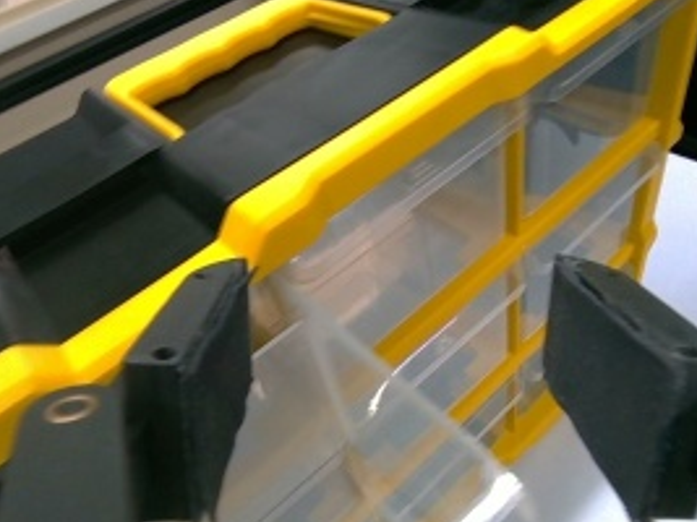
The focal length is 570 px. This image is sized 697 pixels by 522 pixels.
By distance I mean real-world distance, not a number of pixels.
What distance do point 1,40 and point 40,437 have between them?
48.39 inches

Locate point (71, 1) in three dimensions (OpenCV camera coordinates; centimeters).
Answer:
(-49.5, -46.4, 100.5)

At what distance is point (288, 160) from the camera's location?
17.2 cm

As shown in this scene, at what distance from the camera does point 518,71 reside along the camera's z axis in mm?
198

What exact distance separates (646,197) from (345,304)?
0.771ft

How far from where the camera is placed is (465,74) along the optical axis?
18.9 centimetres

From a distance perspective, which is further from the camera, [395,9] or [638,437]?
[395,9]

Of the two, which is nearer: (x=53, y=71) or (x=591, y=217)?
(x=591, y=217)

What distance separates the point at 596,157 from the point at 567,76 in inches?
3.54

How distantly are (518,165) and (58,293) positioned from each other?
18.1 centimetres

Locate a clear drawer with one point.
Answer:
[416, 489]

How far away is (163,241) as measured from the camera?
168mm

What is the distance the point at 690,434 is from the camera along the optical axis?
73mm

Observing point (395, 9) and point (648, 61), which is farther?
point (648, 61)

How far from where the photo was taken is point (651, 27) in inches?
9.76

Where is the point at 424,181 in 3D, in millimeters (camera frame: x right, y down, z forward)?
(25, -27, 191)

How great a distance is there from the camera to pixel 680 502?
7.7 cm

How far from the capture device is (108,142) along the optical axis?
20.3 centimetres
